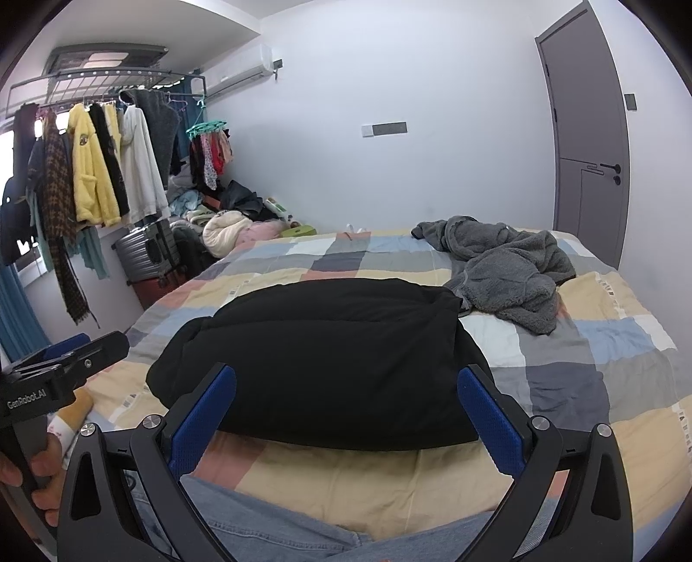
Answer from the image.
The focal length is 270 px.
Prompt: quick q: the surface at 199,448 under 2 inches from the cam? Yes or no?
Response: no

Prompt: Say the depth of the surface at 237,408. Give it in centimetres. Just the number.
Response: 30.9

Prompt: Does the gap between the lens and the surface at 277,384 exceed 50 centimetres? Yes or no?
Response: no

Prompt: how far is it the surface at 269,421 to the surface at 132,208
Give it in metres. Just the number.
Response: 1.591

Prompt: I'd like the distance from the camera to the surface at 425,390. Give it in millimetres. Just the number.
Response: 284

